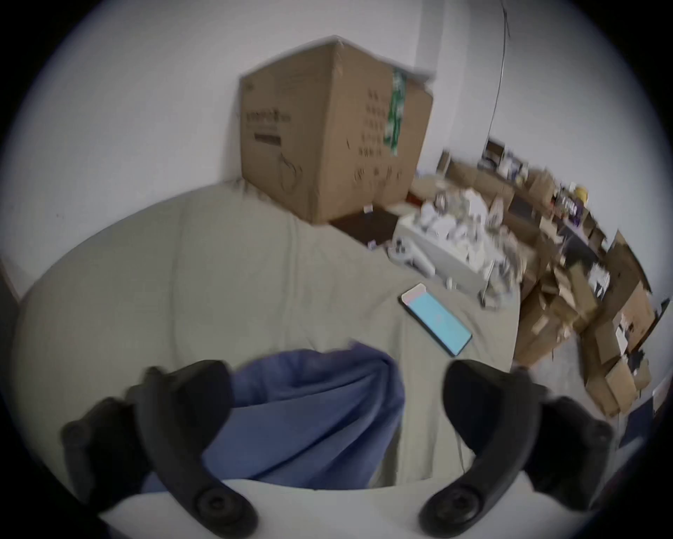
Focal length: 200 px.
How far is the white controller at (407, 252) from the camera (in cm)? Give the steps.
True size ≈ 12.3 cm
Edge pixels: (390, 244), (434, 265)
Size in the image = √((434 − 390)² + (265 − 244)²) = 49 px
Depth = focal length × true size / size in the image = 200 × 12.3 / 49 = 50.2 cm
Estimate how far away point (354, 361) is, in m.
0.253
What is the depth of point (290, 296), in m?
0.348
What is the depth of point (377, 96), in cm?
39.4
